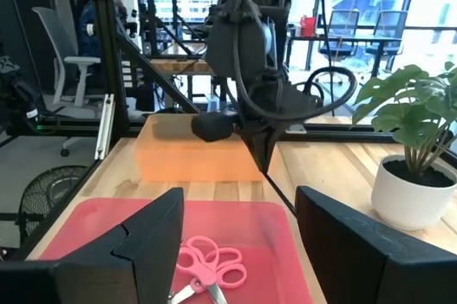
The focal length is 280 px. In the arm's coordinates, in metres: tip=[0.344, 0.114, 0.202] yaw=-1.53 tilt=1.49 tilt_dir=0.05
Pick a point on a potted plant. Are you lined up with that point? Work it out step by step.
Potted plant: at (415, 164)
Where the gripper would land, going straight down: below the image
Gap right in the image ≈ 0.256 m
Gap up in the image ≈ 0.253 m
Image right, in the arm's axes = (cos(yaw), sin(yaw)) = (cos(-1.53), sin(-1.53)) = (0.041, -0.999)
Image up, in the arm's axes = (-sin(yaw), cos(yaw)) = (0.999, 0.041)
Move = gap right × image right + gap up × image up = 0.256 × (0.041, -0.999) + 0.253 × (0.999, 0.041) = (0.263, -0.245) m
Target = tip + move = (0.344, 0.114) + (0.263, -0.245) = (0.607, -0.131) m
Distance to move = √(0.263² + (-0.245)²) = 0.359 m
Lined up (within 0.02 m)? 0.359 ≥ 0.02, so no
